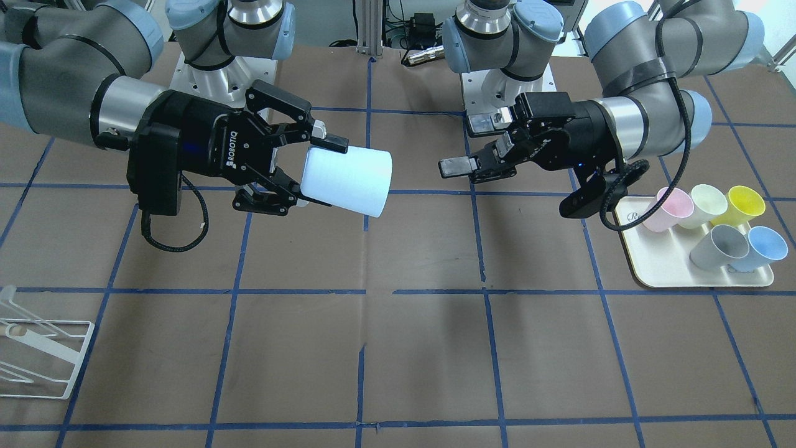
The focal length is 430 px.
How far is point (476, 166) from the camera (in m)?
0.512
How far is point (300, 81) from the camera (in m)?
1.137
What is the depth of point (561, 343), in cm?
82.1
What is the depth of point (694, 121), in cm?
49.7
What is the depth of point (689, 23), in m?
0.531
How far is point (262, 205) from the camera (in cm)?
47.6
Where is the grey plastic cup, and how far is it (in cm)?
(722, 242), 88.7 cm
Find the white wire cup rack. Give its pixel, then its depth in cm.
(66, 341), 77.3 cm
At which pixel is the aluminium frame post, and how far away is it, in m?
(370, 12), 1.094 m
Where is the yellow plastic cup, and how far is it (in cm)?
(744, 204), 93.5 cm
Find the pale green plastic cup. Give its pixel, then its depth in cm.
(708, 202), 93.2 cm
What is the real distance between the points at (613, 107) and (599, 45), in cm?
11.5
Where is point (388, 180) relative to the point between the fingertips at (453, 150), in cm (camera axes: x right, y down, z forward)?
-6.9, 3.4, -1.8
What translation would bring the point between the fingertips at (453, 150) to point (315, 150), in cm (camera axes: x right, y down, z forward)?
-14.1, 0.4, -2.4
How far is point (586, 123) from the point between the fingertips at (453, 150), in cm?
14.4
